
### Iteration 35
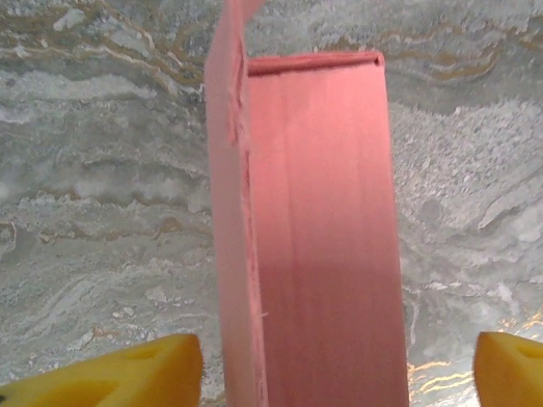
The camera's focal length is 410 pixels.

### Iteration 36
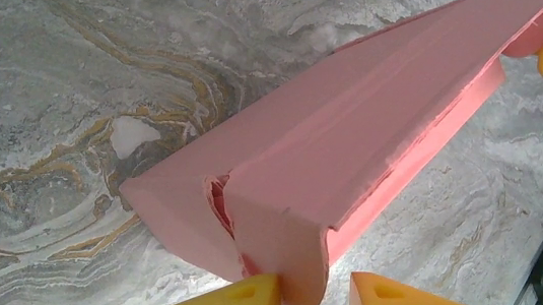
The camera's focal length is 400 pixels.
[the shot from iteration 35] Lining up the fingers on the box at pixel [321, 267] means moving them zero centimetres left and two centimetres up.
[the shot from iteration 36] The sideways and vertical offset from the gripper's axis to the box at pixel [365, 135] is one centimetre right and three centimetres up.
